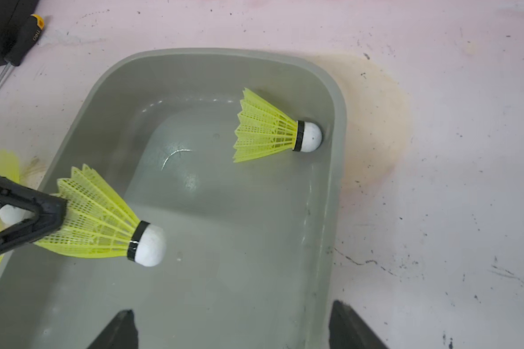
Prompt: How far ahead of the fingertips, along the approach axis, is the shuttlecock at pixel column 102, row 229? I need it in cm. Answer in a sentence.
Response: Measured along the approach axis, the fingertips are short of the shuttlecock at pixel column 102, row 229 by 9.0 cm.

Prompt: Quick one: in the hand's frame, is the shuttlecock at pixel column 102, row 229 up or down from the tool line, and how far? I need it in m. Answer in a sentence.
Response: In the end effector's frame, the vertical correction needed to align with the shuttlecock at pixel column 102, row 229 is 0.040 m down.

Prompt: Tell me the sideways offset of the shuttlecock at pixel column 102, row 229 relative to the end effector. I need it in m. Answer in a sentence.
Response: Measured left/right from the fingertips, the shuttlecock at pixel column 102, row 229 sits 0.084 m to the left.

